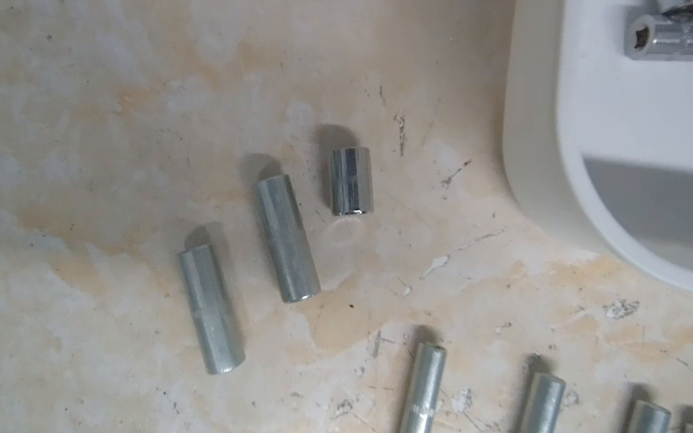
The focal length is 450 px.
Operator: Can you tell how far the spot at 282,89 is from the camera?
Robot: 19.5 centimeters
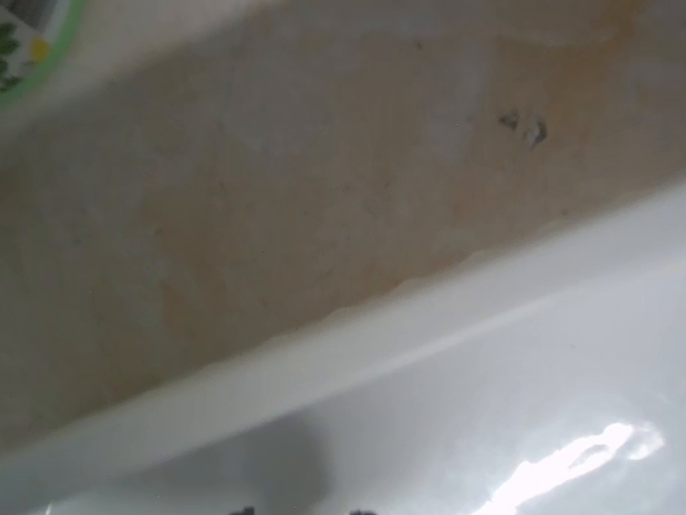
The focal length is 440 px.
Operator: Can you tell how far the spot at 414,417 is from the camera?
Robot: 10.5 centimeters
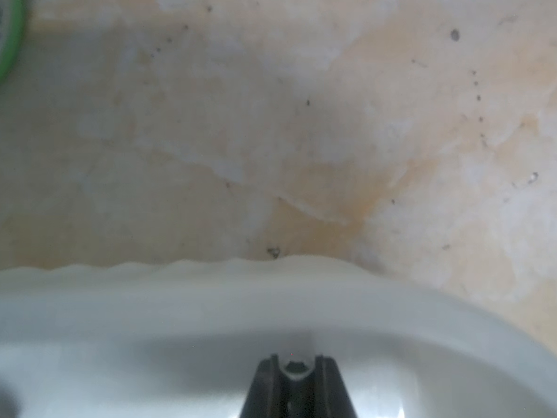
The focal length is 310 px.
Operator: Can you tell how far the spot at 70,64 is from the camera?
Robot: 10.5 centimeters
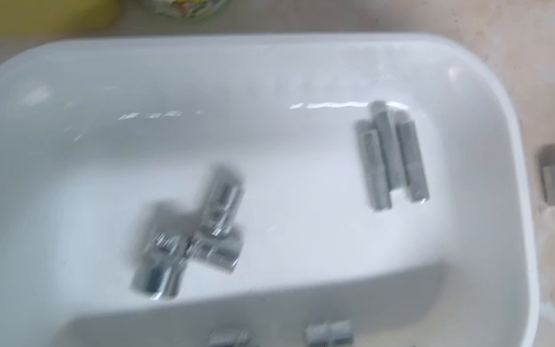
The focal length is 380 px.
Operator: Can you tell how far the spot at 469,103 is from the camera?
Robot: 19.2 centimeters
